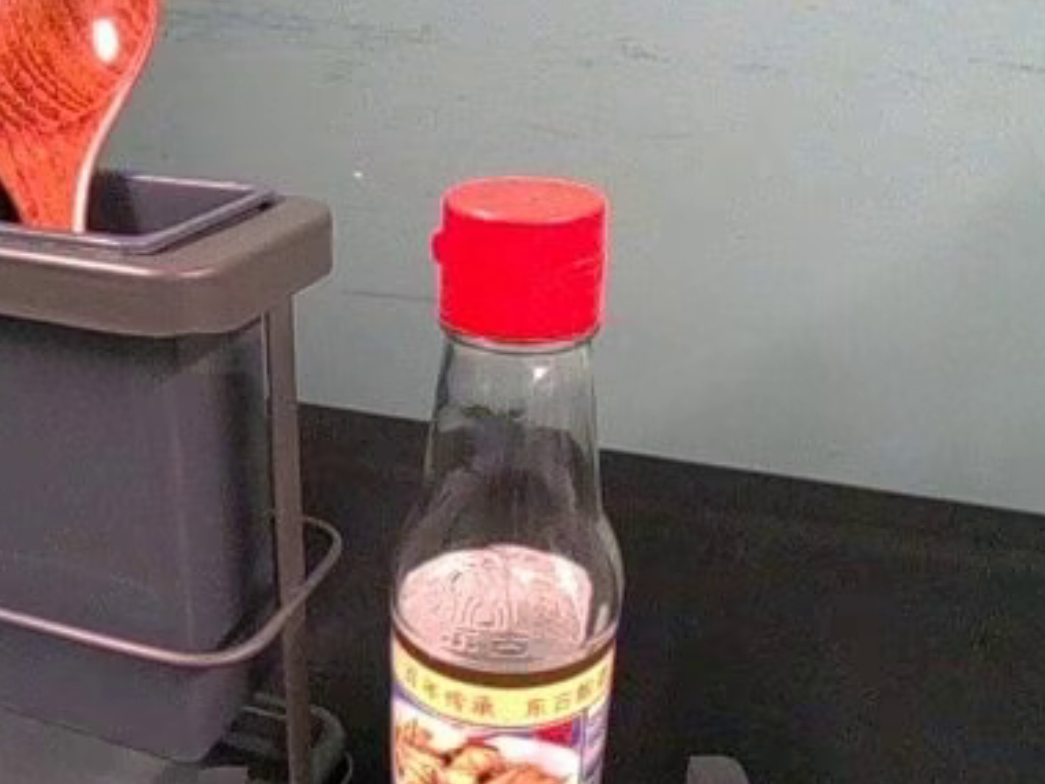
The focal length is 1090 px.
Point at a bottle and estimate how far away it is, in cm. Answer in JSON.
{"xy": [510, 562], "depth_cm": 19.7}
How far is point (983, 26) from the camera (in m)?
0.627
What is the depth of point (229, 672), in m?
0.232
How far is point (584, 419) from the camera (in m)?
0.193
